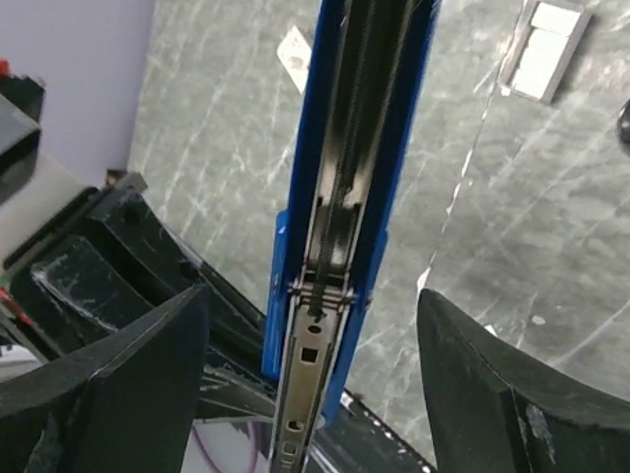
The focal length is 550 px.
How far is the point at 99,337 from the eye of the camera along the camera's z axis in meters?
0.214

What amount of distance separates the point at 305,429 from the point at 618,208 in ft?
0.690

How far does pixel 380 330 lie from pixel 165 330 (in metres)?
0.320

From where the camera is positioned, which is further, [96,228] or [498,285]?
[498,285]

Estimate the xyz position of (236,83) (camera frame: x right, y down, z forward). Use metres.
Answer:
(-0.080, -0.155, 0.556)

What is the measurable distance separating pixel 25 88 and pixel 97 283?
74mm

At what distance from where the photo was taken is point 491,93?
0.344 m

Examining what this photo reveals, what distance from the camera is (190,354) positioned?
0.129 meters

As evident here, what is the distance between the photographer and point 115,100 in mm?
745

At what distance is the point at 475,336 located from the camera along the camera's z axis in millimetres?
104

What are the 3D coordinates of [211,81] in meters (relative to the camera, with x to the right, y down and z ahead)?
(-0.111, -0.168, 0.591)

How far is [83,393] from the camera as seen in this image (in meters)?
0.079

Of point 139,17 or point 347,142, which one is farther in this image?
point 139,17

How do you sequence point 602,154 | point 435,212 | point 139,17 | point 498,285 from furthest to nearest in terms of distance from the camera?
point 139,17 > point 435,212 > point 498,285 > point 602,154

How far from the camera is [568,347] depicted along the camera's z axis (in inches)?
12.22

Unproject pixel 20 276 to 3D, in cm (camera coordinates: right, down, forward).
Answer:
(-10.6, 1.5, 19.9)

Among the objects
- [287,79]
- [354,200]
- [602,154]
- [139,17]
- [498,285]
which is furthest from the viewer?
[139,17]

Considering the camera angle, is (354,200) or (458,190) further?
(458,190)

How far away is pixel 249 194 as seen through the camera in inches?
21.35

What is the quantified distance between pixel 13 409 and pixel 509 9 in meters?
0.351

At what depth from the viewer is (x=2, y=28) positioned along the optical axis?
63.3 centimetres

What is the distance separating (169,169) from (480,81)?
421 mm

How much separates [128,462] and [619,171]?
287mm
